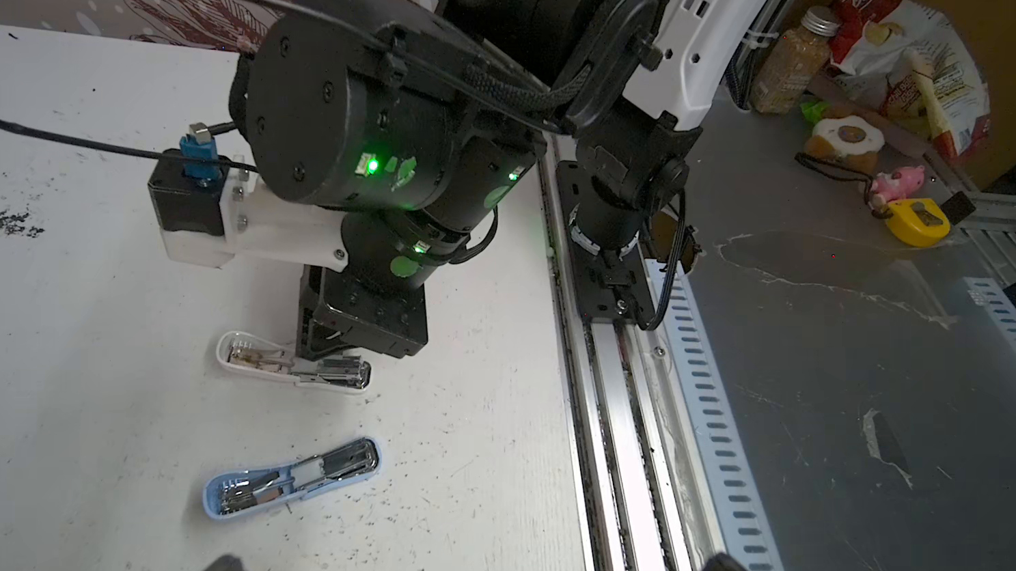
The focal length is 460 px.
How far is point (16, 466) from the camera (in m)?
0.309
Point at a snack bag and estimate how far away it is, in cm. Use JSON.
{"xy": [900, 57], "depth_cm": 55.8}
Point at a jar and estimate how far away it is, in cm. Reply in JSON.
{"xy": [799, 54], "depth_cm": 57.6}
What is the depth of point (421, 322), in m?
0.272
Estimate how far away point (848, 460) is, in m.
0.384
